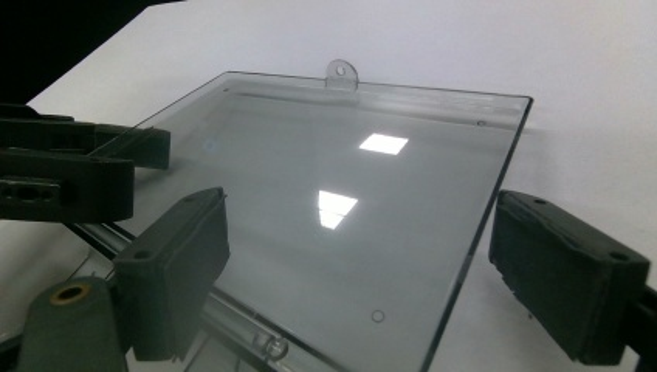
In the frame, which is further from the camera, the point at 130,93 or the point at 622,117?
the point at 130,93

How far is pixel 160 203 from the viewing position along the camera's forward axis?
184 millimetres

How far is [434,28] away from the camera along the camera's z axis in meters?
0.20

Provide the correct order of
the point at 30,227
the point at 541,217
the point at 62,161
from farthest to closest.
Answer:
1. the point at 30,227
2. the point at 62,161
3. the point at 541,217

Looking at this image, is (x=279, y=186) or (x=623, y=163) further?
(x=279, y=186)

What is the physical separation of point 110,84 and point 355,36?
0.820 feet

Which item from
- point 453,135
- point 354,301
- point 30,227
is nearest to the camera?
point 354,301

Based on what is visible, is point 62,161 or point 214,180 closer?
point 62,161

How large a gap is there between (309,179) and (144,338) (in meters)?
0.11

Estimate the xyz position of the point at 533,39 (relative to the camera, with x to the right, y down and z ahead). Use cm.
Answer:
(10.5, -7.5, 16.9)

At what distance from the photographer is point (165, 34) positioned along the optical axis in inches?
14.28

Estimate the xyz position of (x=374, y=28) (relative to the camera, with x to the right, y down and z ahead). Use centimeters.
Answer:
(3.2, -10.7, 22.6)

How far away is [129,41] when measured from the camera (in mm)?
392

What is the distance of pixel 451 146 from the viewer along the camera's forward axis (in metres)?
0.14

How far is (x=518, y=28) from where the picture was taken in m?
0.18

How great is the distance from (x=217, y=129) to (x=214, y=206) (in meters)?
0.14

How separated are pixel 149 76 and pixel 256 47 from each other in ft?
0.37

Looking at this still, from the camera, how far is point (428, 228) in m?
0.12

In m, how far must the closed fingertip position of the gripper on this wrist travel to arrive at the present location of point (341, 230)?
0.03

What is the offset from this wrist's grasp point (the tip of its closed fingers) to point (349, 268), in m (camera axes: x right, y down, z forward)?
(-0.001, 0.023, 0.014)

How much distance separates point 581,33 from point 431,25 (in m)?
0.08

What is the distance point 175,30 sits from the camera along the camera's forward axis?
1.179 ft

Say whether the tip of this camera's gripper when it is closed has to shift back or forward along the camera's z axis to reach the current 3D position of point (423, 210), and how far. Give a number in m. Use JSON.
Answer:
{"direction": "forward", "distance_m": 0.019}

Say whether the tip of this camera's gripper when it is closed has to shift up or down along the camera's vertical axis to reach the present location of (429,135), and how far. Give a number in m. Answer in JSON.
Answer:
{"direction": "up", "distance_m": 0.031}

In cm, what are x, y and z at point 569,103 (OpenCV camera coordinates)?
(10.1, -3.5, 13.9)

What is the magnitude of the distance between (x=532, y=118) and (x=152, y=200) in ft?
0.64

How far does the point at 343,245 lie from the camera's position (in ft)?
0.44
